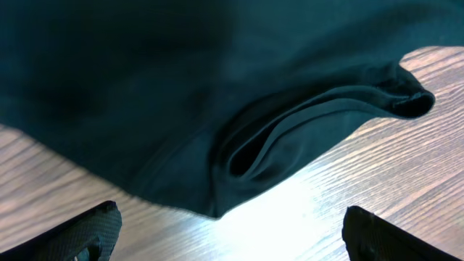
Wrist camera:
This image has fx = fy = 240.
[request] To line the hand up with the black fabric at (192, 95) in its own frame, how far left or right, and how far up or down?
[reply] The sideways and vertical offset from the gripper's axis to the black fabric at (192, 95) is 2.4 centimetres left and 2.8 centimetres up.
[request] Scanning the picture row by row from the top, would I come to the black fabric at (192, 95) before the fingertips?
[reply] Yes.
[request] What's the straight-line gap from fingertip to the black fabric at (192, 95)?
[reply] Measured from the fingertips, the black fabric at (192, 95) is 7.9 centimetres away.
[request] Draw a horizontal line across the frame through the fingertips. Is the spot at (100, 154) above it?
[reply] Yes.
